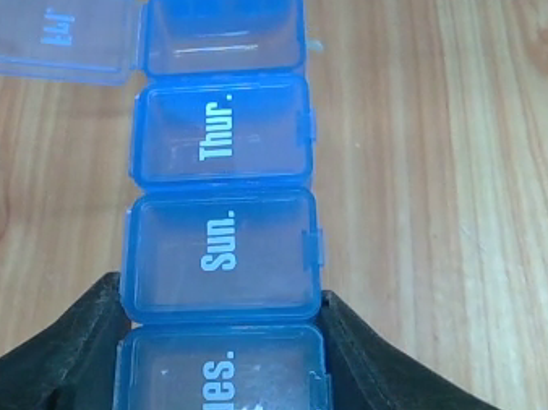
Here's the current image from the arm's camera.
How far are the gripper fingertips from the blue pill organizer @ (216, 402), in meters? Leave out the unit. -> 0.040
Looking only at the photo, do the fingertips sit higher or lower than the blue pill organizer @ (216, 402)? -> higher
